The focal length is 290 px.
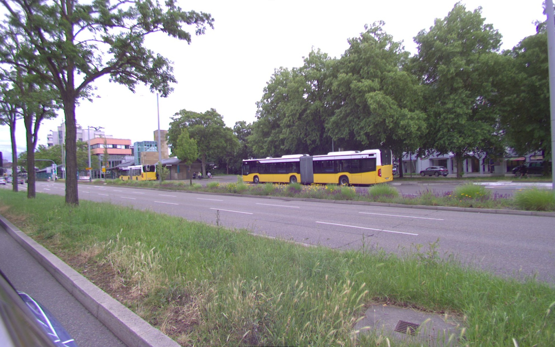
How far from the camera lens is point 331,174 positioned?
26.4 m

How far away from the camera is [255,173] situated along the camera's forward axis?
34.2 m

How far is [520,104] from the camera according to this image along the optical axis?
1008 inches

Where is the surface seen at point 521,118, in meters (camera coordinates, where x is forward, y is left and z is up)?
(26.82, -23.09, 4.84)

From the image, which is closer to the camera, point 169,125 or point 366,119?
point 366,119

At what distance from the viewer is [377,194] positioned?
1469cm

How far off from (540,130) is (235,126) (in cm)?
6301

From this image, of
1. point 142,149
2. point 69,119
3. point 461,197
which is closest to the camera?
point 69,119

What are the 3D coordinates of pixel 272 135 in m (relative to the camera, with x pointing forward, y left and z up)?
(37.58, 0.15, 4.74)

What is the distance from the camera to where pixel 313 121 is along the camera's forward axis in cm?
3367

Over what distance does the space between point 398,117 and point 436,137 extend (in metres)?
4.95

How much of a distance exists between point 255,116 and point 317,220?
30467 mm

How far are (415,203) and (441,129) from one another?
16574mm

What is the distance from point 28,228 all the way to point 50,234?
210 cm

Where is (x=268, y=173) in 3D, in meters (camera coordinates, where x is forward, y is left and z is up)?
(34.94, 0.60, -0.11)

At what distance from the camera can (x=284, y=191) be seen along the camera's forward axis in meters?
19.5

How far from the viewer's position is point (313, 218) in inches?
392

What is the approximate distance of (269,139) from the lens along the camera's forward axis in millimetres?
37157

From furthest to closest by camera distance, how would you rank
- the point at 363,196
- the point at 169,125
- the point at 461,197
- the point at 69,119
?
the point at 169,125
the point at 363,196
the point at 461,197
the point at 69,119

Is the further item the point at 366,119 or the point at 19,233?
the point at 366,119

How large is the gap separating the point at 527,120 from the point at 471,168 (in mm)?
25567

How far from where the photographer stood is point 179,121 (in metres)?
52.0

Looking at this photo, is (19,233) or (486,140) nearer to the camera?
(19,233)
